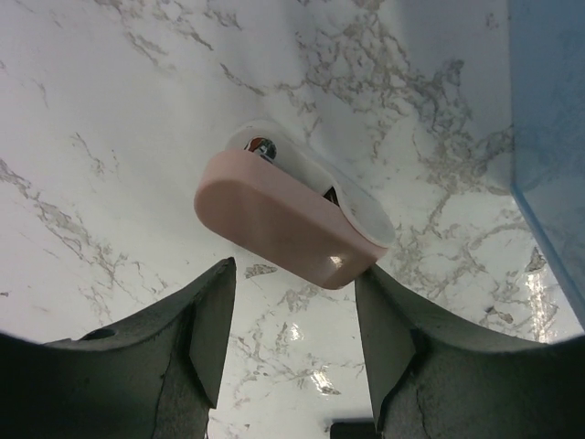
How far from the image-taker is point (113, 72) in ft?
0.41

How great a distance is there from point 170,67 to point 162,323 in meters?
0.09

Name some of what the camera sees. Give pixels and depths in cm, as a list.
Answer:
- beige eraser (283, 229): 11.5 cm

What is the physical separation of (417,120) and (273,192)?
0.05m

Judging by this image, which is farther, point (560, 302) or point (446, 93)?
point (560, 302)

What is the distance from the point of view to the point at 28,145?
0.486 feet

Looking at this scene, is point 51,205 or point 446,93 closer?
point 446,93

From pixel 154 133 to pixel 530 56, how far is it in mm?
127

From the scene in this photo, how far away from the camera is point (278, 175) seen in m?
0.11

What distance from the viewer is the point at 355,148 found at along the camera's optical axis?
12.6 centimetres

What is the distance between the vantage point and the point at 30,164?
15.3 cm

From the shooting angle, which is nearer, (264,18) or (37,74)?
(264,18)

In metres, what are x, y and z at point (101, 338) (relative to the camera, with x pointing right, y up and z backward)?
(-0.039, -0.023, -0.070)

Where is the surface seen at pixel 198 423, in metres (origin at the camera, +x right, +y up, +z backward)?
(-0.026, -0.054, -0.095)

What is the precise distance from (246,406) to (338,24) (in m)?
0.22

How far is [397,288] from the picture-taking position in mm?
106

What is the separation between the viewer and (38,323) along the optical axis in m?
0.22

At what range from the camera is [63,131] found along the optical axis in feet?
0.47
